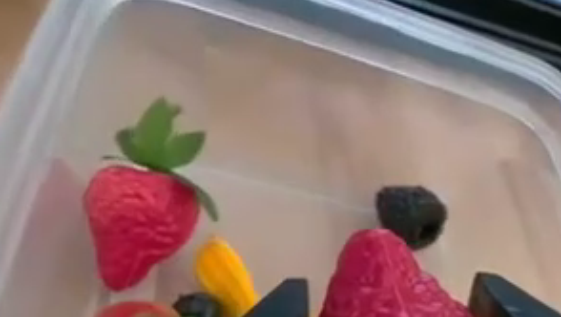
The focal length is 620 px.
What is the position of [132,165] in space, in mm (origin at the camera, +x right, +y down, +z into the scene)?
(-42, 2, 179)

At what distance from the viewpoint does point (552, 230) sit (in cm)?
26.4

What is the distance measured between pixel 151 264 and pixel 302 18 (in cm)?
9.3

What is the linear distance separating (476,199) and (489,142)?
0.137ft

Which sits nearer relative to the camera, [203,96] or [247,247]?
[247,247]

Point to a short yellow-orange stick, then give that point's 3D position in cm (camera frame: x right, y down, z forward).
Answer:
(224, 272), at (-1.6, 3.2, 17.5)

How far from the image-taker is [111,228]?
0.16m

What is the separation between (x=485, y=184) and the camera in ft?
0.88

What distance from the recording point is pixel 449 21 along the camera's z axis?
33.7 centimetres

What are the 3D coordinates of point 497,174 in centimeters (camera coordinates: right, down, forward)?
(9.9, 0.7, 27.6)

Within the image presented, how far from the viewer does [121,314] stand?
14.8 cm

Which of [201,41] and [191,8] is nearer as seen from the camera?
[191,8]

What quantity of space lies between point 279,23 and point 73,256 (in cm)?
9.6

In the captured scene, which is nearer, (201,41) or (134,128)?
(134,128)

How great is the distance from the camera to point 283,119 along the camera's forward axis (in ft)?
0.82

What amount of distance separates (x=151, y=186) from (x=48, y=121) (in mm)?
41

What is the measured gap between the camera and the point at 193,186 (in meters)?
0.17

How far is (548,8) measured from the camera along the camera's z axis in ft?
1.18
